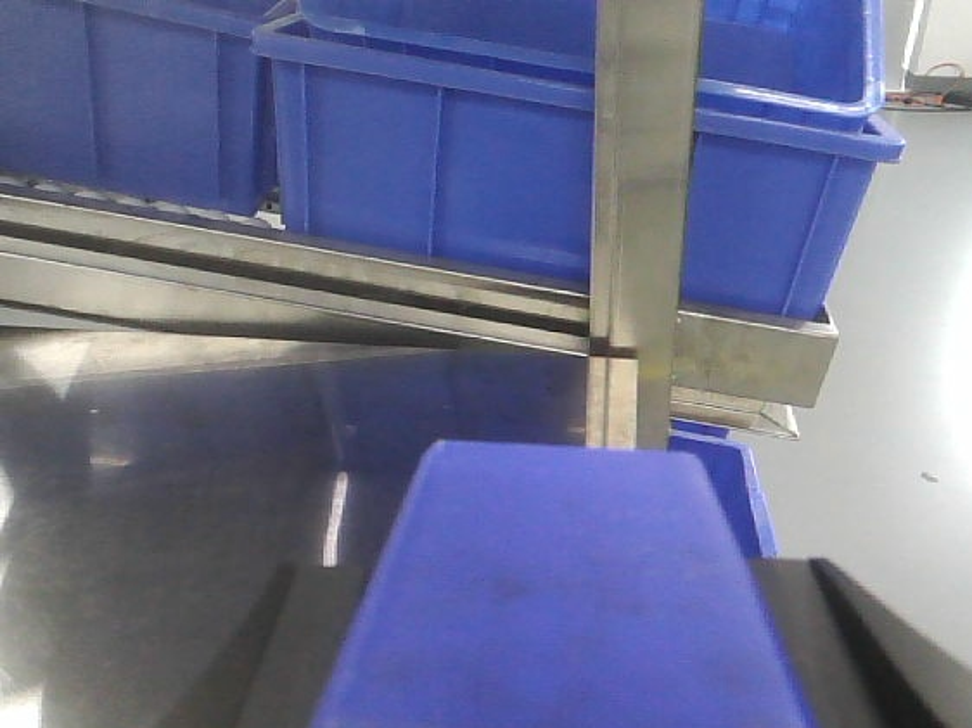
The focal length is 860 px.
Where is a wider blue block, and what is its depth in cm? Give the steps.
Location: (562, 661)
Edge pixels: (348, 636), (773, 636)
Size in the image = 773 - 348 = 425 px
Physical size ≈ 3.9 cm
Depth = focal length * physical size / size in the image = 860 * 3.9 / 425 = 7.9 cm
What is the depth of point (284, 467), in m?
0.50
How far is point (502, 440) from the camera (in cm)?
53.1
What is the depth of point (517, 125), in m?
0.63
